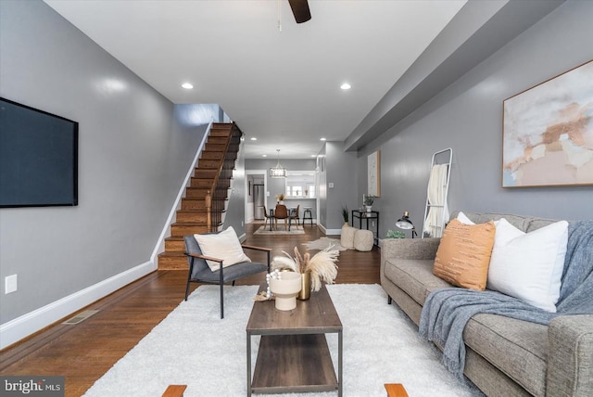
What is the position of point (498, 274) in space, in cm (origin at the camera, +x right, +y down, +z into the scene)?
(124, 46, 168)

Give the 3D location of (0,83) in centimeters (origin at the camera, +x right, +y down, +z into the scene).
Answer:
(-213, -82, 198)

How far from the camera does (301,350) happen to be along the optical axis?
1.72 m

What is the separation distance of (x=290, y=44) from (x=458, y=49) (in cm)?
152

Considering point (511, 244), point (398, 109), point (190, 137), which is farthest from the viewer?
point (190, 137)

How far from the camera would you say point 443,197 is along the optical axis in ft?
10.1

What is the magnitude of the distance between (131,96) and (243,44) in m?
1.76

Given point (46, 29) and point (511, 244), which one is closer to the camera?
point (511, 244)

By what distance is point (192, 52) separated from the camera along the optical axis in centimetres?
292

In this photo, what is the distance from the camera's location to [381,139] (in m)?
5.61

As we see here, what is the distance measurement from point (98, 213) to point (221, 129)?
449 centimetres

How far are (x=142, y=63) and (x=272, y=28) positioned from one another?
173cm

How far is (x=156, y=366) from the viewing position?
1.75 m

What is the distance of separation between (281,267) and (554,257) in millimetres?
1545

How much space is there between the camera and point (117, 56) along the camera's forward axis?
10.1 ft

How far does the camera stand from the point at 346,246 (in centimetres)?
575

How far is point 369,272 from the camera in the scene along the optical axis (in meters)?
3.90

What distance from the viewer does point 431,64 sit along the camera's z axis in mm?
2703

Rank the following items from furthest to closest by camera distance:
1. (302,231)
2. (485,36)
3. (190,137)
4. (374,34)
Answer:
(302,231) → (190,137) → (374,34) → (485,36)

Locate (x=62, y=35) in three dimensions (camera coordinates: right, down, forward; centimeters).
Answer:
(-210, -146, 247)

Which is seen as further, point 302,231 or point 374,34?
point 302,231

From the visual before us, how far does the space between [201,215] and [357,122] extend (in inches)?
141

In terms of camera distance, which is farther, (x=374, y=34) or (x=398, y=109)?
(x=398, y=109)
